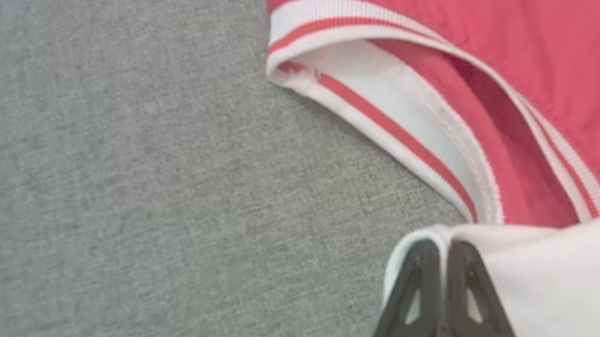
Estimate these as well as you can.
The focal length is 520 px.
range to the point at (255, 203): 14.2cm.
the point at (293, 323) distance from lens: 12.8cm.
real distance the point at (579, 136) to the point at (226, 184): 9.7cm.
straight-line distance the point at (510, 220) to the point at (255, 203): 6.6cm.
the point at (226, 184) depth (from camera): 14.6cm.
sensor-to-point at (193, 82) distance: 16.2cm.
nearer the camera, the point at (121, 294) or the point at (510, 220): The point at (510, 220).
the point at (579, 136) depth: 13.0cm.
